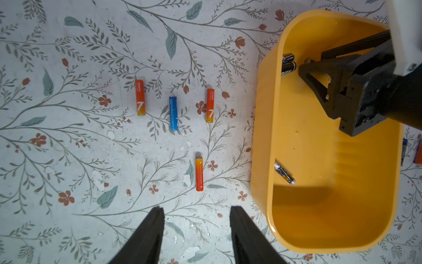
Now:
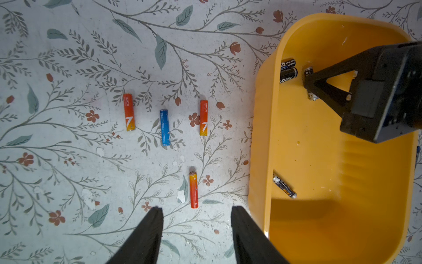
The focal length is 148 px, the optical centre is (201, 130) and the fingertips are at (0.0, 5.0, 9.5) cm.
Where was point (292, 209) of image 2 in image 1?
[292, 195]
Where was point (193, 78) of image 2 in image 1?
[201, 68]
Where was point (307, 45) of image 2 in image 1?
[306, 40]
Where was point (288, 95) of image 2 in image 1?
[287, 86]
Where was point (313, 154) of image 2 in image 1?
[311, 143]
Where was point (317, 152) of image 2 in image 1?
[314, 141]
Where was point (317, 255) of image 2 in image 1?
[316, 235]
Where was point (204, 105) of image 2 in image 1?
[211, 94]
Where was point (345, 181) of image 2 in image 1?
[340, 169]
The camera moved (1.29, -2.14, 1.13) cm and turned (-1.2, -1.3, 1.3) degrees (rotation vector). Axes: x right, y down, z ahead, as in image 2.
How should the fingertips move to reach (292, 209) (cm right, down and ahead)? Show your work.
In image 1: (292, 195)
Lens distortion: small
With the camera's turn undone = (292, 195) rotated by (1.2, 1.3, -1.3) degrees = (297, 190)
Parallax in y = 190 − 209 = -19 px
Pixels from centre = 190 − 130 = 60 px
Depth = (focal length × move down − pixels from centre × move ahead) / parallax = (148 × (-2.14) − 60 × 1.13) / (-19) = (-316.72 − 67.8) / (-19) = -384.52 / (-19) = 20.2 cm
Right of the camera ≈ 12.4 cm
Down from the camera ≈ 10.1 cm
From the fingertips = (right, down, depth) − fingertips = (12.4, 10.1, 20.2) − (0.0, 5.0, 9.5) = (12.4, 5.1, 10.7) cm
Would closing now pinch that exact spot? no
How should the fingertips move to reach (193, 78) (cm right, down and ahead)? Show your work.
In image 1: (201, 68)
Lens distortion: small, but non-square pixels can throw off triangulation
Depth by eye ≈ 19.7 cm
Right of the camera ≈ -1.0 cm
Down from the camera ≈ -6.5 cm
From the fingertips = (right, down, depth) − fingertips = (-1.0, -6.5, 19.7) − (0.0, 5.0, 9.5) = (-1.0, -11.5, 10.2) cm
Would closing now pinch that exact spot? no
